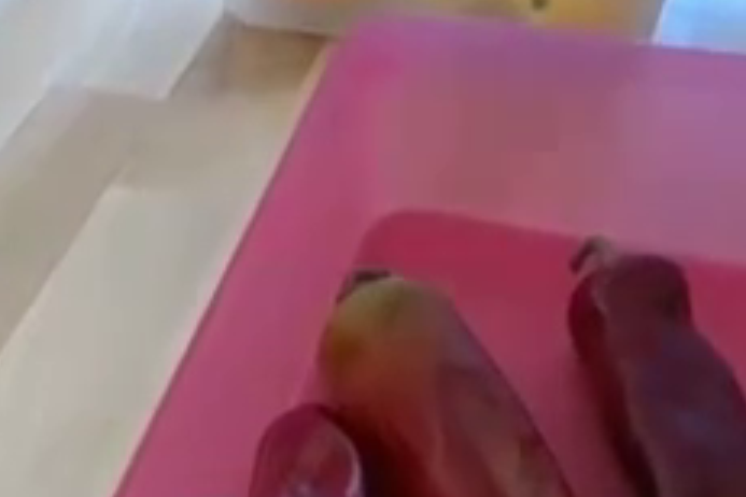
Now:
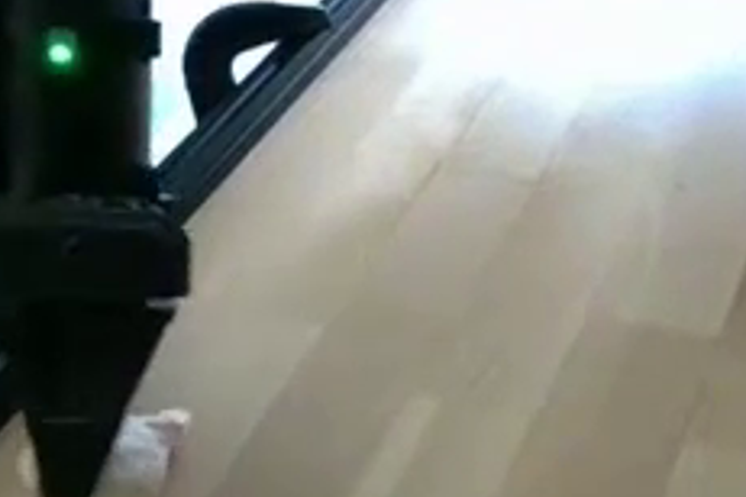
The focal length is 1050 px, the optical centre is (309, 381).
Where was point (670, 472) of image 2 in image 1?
[92, 211]
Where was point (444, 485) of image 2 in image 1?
out of view
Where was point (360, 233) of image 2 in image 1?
out of view
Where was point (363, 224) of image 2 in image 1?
out of view
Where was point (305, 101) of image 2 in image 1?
out of view
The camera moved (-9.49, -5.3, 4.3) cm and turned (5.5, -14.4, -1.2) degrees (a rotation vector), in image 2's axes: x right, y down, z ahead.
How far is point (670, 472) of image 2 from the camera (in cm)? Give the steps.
Same point in image 1: (92, 211)
Lens distortion: small
Corrected for the turn = (92, 211) rotated by (-5.5, 14.4, 1.2) degrees = (362, 314)
Shift in x = 362 - 670 = -308 px
Pixels from centre = 362 - 309 = 53 px
Depth = (focal length · move right - pixels from centre · move ahead) / shift = (1050 · (-9.49) - 53 · 4.3) / (-308) = (-9964.5 - 227.9) / (-308) = -10192.4 / (-308) = 33.1 cm
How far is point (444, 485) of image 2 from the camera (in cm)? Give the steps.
Same point in image 1: out of view, so can't triangulate
Depth ≈ 34.6 cm
